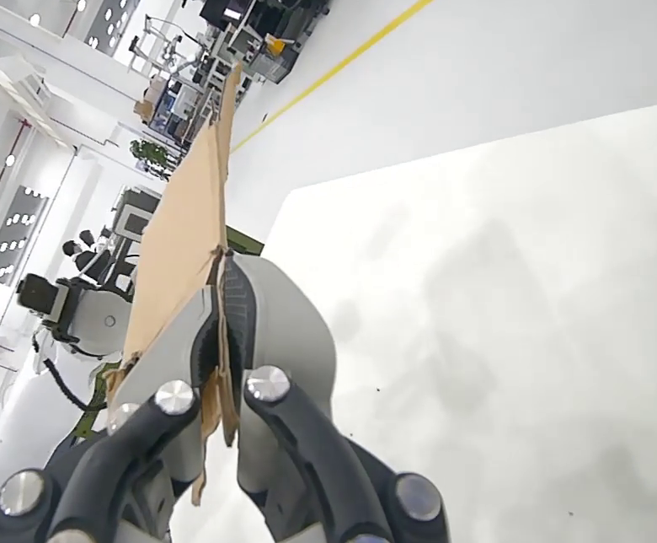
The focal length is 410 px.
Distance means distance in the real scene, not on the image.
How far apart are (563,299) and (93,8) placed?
7531 millimetres

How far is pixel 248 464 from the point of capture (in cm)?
8.4

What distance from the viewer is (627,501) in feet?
0.607

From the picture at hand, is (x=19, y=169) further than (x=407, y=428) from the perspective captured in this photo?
Yes

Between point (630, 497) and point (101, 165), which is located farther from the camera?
point (101, 165)

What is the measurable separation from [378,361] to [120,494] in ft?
1.013

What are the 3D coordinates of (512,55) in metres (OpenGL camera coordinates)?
(0.581, 0.688, -1.396)

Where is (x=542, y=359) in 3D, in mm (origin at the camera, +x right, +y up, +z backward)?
(118, -49, -246)

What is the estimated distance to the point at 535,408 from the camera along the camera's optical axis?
0.777 ft

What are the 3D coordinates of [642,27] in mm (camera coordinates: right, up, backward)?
(736, 571, -1039)

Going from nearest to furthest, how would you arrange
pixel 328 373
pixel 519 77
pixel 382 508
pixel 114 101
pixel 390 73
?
pixel 382 508
pixel 328 373
pixel 519 77
pixel 390 73
pixel 114 101

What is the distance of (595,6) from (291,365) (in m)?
1.509

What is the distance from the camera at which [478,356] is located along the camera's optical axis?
11.04 inches

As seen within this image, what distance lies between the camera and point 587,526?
0.630ft

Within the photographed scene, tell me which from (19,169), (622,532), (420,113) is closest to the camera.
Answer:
(622,532)

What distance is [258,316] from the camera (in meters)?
0.099

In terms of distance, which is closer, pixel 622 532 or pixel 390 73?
pixel 622 532

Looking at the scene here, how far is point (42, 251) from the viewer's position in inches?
223.20

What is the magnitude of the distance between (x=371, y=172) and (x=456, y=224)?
0.186 m

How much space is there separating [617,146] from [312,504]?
11.01 inches

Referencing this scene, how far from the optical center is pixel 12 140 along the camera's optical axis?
18.079 ft

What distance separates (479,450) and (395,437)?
7.1cm

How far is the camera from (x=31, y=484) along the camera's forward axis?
0.057 meters
